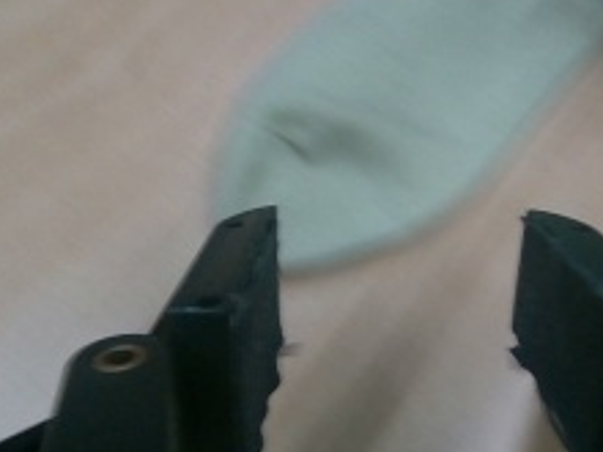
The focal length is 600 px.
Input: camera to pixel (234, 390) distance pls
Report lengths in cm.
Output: About 7.7 cm
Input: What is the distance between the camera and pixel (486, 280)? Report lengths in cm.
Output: About 15.8 cm
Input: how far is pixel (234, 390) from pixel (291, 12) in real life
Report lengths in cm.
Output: About 15.7 cm
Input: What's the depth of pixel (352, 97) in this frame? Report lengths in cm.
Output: About 18.6 cm
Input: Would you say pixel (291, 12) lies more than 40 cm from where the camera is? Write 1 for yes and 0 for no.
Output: 0
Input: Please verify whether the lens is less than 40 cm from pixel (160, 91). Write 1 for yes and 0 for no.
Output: 1
